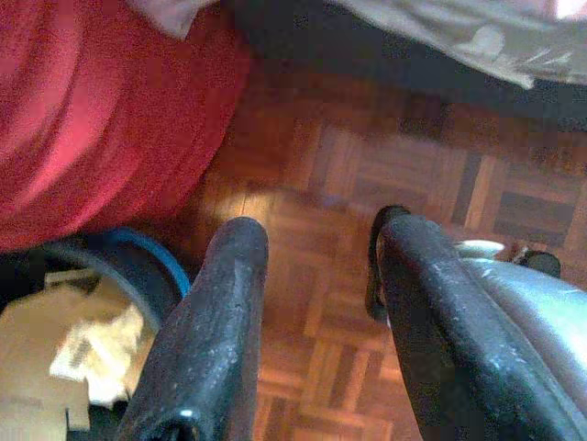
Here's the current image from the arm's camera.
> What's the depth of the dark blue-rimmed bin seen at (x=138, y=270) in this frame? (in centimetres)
about 42.4 centimetres
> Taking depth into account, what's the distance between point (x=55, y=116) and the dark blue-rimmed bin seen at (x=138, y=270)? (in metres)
about 0.203 metres
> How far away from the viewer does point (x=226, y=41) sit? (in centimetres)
about 49.2 centimetres
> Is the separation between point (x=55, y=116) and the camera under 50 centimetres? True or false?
true
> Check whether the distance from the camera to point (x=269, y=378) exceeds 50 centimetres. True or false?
true
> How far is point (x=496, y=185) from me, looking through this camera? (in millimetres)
about 629 millimetres
